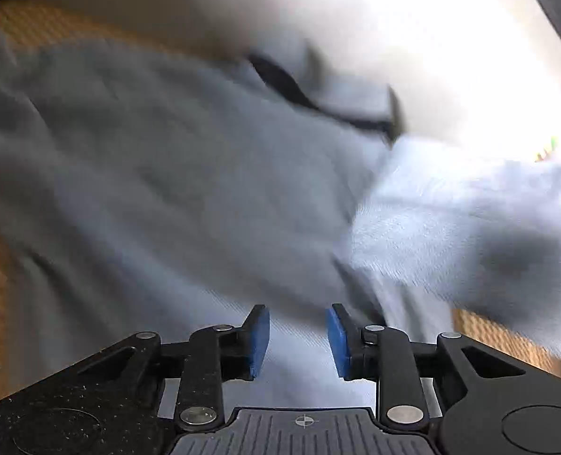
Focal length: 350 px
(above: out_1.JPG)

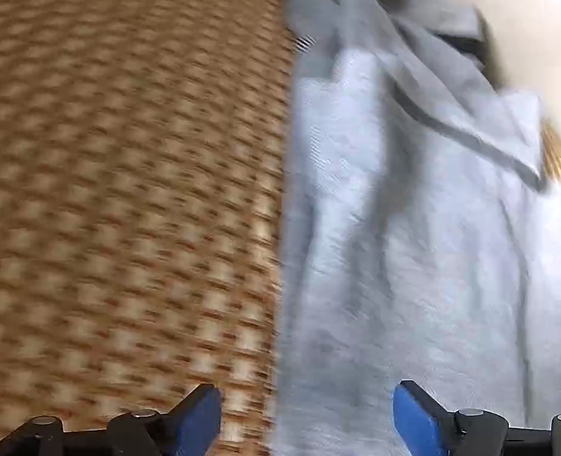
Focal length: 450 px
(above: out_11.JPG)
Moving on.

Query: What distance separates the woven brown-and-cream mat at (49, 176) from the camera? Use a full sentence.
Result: From the lens, the woven brown-and-cream mat at (49, 176) is about 17.1 cm away.
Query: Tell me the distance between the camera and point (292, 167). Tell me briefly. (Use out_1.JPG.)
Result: Looking through the camera, point (292, 167) is about 30.0 cm away.
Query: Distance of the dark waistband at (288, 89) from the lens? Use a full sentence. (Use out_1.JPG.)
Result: The dark waistband at (288, 89) appears at a camera distance of 33.9 cm.
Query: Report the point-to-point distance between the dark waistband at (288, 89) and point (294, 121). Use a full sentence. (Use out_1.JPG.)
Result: The vector from the dark waistband at (288, 89) to point (294, 121) has a length of 4.2 cm.
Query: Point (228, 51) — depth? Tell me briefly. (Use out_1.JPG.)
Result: Point (228, 51) has a depth from the camera of 34.6 cm.
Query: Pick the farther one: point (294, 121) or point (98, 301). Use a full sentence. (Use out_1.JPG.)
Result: Of point (294, 121) and point (98, 301), the more remote from the camera is point (294, 121).
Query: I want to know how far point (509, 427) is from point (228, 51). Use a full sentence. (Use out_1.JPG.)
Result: The segment joining point (509, 427) and point (228, 51) has a length of 39.1 cm.
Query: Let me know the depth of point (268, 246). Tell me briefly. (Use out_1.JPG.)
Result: The camera sees point (268, 246) at a depth of 25.0 cm.
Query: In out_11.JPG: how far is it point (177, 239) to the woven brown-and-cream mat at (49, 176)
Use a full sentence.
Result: In the real scene, point (177, 239) and the woven brown-and-cream mat at (49, 176) are separated by 6.3 cm, point to point.
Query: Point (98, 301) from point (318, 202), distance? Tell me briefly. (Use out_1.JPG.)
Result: The Euclidean distance from point (98, 301) to point (318, 202) measures 19.4 cm.
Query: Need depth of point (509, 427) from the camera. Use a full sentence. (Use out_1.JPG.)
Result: The estimated depth of point (509, 427) from the camera is 4.6 cm.
